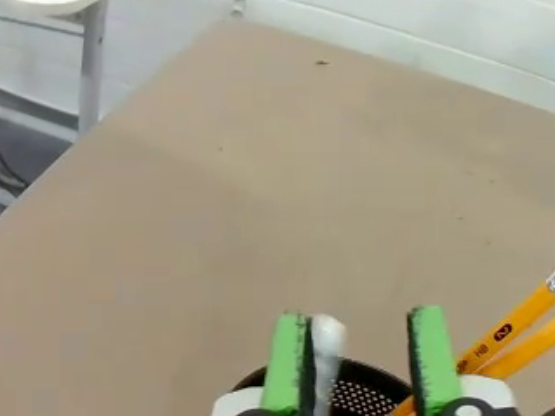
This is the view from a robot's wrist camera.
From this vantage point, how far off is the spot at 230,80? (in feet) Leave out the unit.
2.0
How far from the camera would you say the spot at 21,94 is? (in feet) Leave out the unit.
6.9
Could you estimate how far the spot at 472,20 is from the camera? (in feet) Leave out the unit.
5.1
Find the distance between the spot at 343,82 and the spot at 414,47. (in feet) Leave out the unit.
3.6
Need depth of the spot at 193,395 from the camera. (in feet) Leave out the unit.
1.0
